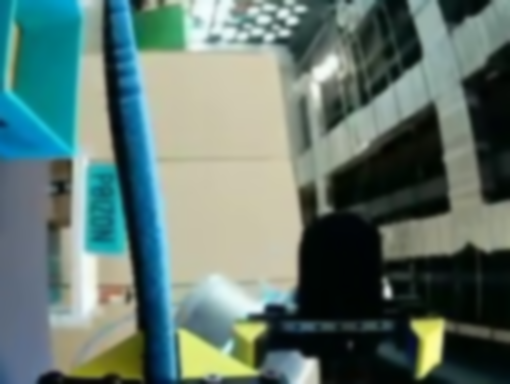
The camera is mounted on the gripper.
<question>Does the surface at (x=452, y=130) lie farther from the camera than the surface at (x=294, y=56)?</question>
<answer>No.</answer>
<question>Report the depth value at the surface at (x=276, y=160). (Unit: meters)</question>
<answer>2.68 metres.</answer>
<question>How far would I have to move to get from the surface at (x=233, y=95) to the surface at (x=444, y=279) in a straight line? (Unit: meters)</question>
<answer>5.14 metres.</answer>
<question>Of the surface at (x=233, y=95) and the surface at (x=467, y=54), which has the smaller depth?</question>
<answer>The surface at (x=233, y=95).</answer>
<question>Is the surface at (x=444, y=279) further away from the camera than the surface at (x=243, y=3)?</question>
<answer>No.</answer>
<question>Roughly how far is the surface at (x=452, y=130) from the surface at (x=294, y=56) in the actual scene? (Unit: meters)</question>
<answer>4.92 metres.</answer>
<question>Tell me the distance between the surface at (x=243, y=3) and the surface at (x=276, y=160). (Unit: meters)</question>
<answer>7.05 metres.</answer>
